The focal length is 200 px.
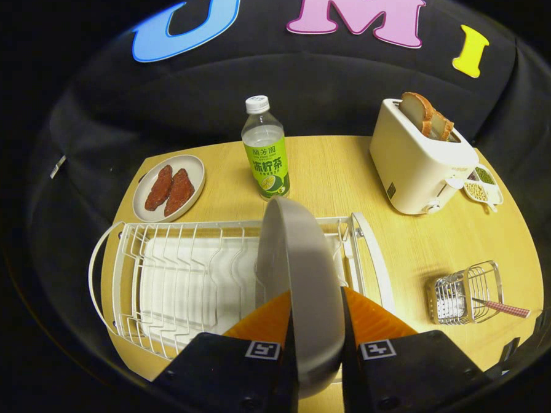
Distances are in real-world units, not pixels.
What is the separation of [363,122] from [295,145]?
23.7cm

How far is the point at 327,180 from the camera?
0.379 meters

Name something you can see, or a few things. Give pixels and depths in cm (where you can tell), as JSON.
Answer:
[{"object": "spoon", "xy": [502, 308]}, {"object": "small divided dish", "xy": [483, 187], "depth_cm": 29.4}, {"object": "small wire basket", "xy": [465, 292]}, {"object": "dish rack", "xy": [170, 277], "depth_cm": 30.3}, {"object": "table", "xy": [403, 252], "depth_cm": 26.7}, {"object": "toaster", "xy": [420, 160], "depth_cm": 21.6}]

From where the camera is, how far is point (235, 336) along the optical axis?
0.078 metres

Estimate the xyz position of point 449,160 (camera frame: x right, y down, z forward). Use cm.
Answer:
(22.5, -7.5, 18.8)

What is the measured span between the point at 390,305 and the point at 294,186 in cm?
29.4

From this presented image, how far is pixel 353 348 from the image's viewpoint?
0.061 m

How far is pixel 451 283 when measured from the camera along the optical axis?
6.95 inches

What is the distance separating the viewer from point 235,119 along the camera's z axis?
490 millimetres

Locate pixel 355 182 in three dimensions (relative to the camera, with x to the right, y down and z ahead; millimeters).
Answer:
(153, -56, 368)

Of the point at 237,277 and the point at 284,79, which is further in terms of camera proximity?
the point at 284,79

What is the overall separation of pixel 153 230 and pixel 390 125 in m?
0.504

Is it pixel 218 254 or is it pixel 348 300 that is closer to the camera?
pixel 348 300

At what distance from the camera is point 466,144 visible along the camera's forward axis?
0.197m

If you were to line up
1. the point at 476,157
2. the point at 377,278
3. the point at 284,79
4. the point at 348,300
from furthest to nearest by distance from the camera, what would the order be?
1. the point at 284,79
2. the point at 476,157
3. the point at 377,278
4. the point at 348,300

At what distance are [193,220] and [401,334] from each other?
0.379 meters

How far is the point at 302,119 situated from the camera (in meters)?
0.500

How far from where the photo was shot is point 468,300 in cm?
12.6
